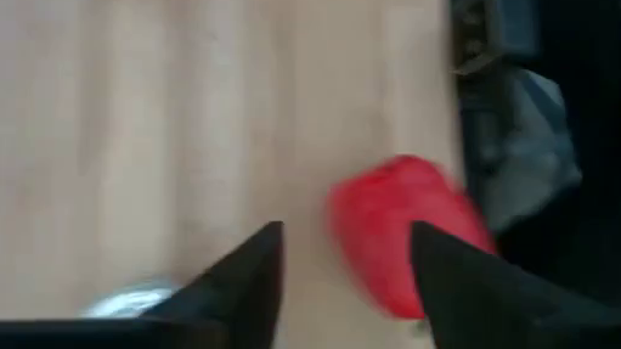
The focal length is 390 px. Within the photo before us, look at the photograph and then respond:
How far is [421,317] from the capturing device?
0.710ft

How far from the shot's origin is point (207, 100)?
0.821 ft

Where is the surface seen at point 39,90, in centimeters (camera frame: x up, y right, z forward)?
(5.2, -16.6, 23.8)

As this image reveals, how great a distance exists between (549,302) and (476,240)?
165 millimetres

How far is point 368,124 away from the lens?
0.911 feet

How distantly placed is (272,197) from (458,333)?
19.3cm

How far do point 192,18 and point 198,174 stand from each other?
10.1cm

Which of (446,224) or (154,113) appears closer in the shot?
(446,224)

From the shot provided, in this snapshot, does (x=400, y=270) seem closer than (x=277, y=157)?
Yes

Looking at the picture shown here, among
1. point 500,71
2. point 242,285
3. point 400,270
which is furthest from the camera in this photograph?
point 500,71

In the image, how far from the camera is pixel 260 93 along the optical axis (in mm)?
257

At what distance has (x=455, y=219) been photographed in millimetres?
215

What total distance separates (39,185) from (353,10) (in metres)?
0.238

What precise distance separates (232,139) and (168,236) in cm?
7.5

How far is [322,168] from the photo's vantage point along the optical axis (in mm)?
271

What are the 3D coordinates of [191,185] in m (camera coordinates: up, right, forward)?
(-0.007, -0.078, 0.257)

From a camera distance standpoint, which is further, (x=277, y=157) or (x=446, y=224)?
(x=277, y=157)

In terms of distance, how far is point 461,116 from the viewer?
0.927ft

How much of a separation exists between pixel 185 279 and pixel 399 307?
0.437 ft

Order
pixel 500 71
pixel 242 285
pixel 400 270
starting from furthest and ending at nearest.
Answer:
1. pixel 500 71
2. pixel 400 270
3. pixel 242 285

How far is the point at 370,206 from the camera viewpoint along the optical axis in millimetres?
217

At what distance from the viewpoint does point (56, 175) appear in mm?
248

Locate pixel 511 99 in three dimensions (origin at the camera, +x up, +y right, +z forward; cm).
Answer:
(4.8, 12.7, 24.7)
